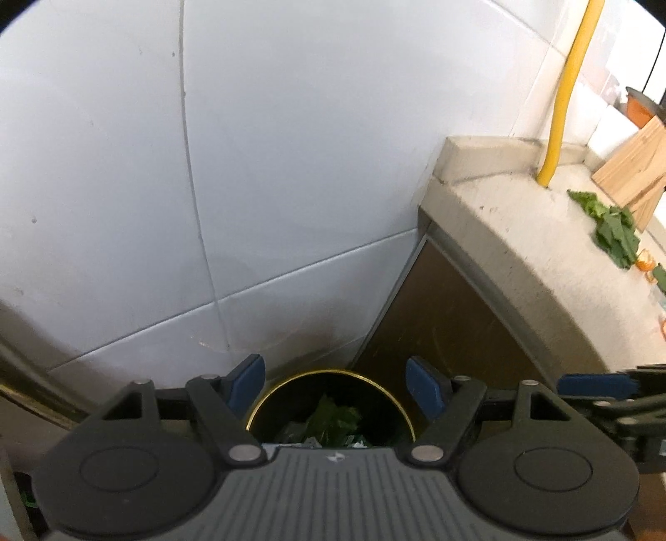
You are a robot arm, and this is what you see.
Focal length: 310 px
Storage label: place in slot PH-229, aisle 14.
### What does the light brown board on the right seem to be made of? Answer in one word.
Wood

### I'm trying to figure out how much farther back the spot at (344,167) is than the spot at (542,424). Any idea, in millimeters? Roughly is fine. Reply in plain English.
The spot at (344,167) is farther by 138mm.

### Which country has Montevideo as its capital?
Uruguay

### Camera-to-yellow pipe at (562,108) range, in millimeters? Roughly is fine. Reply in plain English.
246mm.

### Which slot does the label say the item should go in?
Slot PH-229

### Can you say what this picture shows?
A two-fingered gripper is above a round dark bin with green scraps in it, beside a tiled wall and a counter with leafy greens and a board on it.

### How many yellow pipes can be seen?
There is one yellow pipe.

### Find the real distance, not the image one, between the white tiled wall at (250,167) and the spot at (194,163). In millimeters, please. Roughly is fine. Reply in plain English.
Straight line: 33mm.

